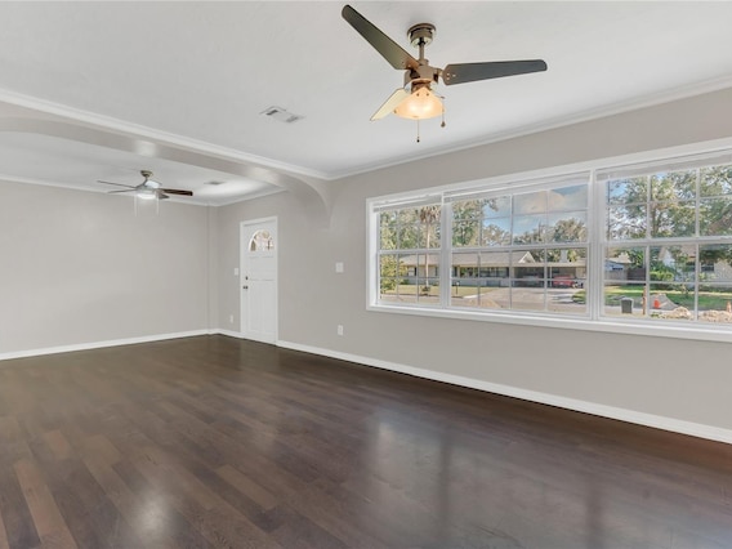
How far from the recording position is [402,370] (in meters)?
4.55

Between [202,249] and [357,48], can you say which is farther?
[202,249]

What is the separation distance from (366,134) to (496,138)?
130cm

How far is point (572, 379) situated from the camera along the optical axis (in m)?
3.42

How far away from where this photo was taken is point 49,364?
15.4 feet

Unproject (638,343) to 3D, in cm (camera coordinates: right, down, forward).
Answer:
(218, 55, 313)

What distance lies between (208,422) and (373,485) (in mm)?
1566

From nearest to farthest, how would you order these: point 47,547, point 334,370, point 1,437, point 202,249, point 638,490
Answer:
1. point 47,547
2. point 638,490
3. point 1,437
4. point 334,370
5. point 202,249

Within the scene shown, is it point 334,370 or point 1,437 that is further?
point 334,370

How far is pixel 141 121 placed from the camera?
3.22 metres

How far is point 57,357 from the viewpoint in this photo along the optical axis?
5.05 m

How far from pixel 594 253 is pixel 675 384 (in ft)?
3.81

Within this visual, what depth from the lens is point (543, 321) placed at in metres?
3.56

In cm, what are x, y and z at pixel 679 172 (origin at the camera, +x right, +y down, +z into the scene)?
(245, -80, 307)

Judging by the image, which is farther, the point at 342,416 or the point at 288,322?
the point at 288,322

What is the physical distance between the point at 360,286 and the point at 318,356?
4.10 feet

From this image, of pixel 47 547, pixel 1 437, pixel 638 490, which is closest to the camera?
pixel 47 547

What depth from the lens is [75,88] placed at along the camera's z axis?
2615mm

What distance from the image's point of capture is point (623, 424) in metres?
3.11

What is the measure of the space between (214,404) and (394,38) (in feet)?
10.7

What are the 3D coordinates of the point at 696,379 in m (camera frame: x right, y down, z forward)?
(2.45, 0.78, 2.92)

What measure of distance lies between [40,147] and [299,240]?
10.5 ft

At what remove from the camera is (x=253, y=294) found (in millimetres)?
6649
